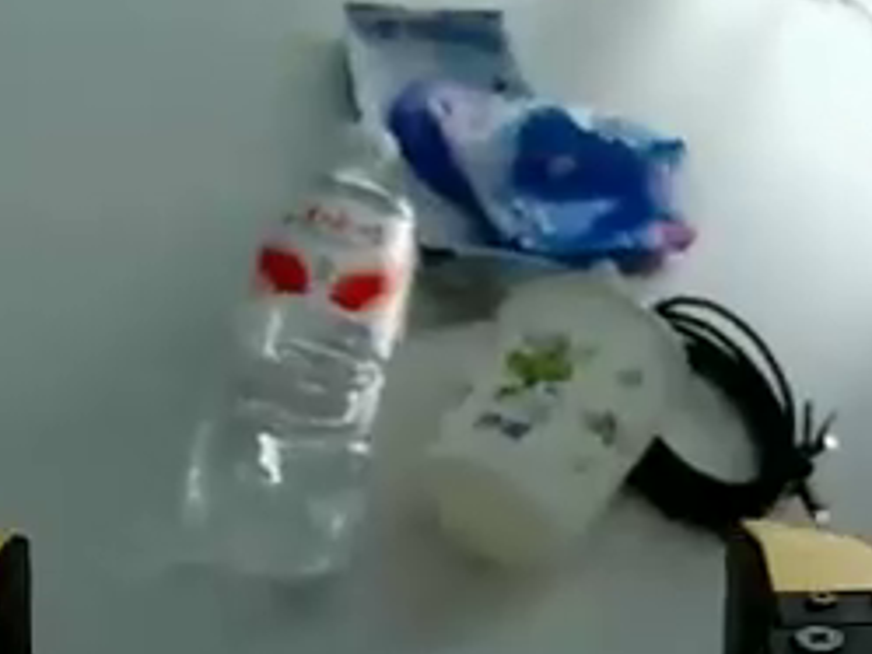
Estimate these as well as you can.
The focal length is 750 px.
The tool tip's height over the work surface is 9.8 centimeters.
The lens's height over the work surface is 21.7 centimeters.
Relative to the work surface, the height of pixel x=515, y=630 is 0.0 centimeters.
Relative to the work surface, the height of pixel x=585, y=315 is 6.3 centimeters.
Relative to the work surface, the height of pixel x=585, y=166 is 3.0 centimeters.
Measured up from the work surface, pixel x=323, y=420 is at 4.9 centimeters.
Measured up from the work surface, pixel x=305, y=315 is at 5.4 centimeters.
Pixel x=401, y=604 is 0.0 centimeters above the work surface.
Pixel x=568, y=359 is 6.0 centimeters above the work surface.
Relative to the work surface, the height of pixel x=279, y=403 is 4.7 centimeters.
